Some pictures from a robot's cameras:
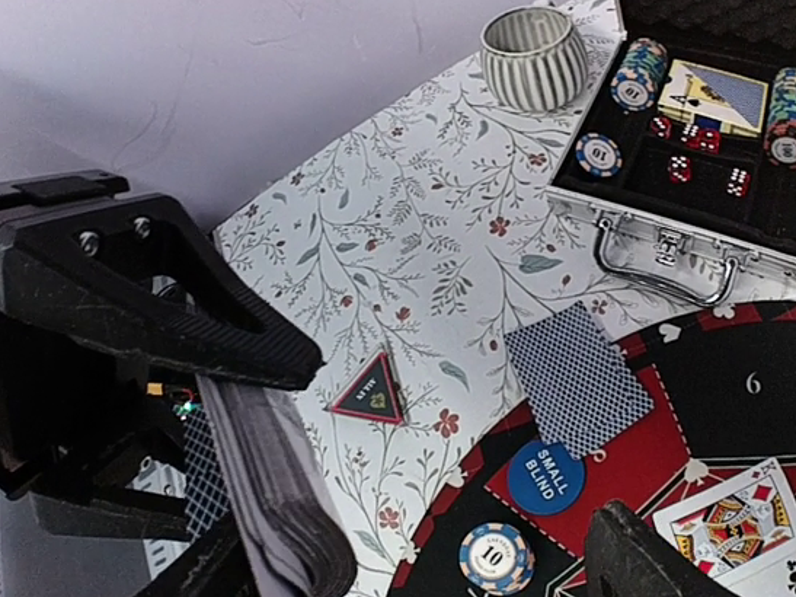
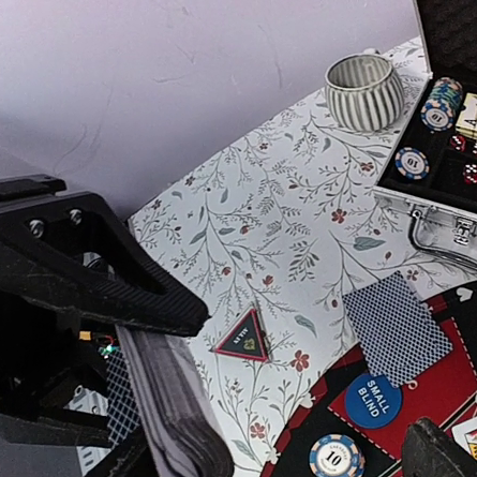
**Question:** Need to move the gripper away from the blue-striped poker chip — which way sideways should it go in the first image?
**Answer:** left

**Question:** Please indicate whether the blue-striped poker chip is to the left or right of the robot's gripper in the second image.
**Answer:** right

